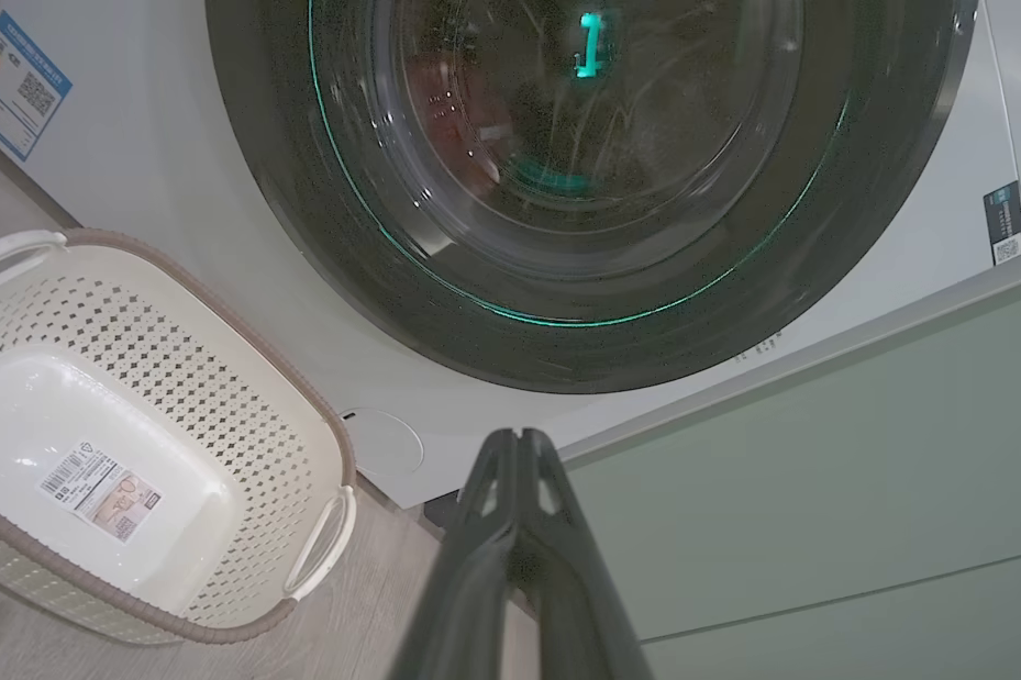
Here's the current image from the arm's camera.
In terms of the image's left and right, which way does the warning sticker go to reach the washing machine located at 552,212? Right
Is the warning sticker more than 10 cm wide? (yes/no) No
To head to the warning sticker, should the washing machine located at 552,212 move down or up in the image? Down
